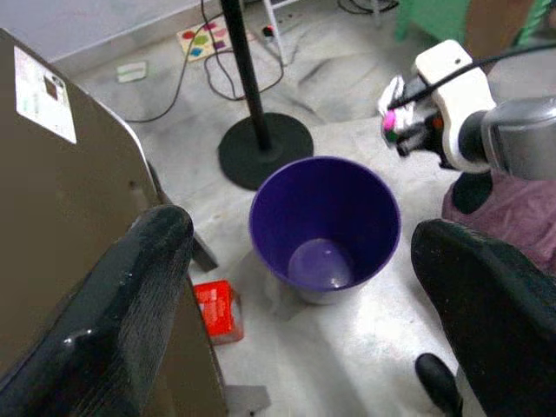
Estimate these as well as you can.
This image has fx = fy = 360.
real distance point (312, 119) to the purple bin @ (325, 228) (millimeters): 404
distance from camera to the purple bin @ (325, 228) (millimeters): 872
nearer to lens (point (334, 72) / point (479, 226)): point (479, 226)
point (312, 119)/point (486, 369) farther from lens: point (312, 119)
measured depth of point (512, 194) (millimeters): 597
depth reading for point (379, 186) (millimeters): 664
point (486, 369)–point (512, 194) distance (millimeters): 637
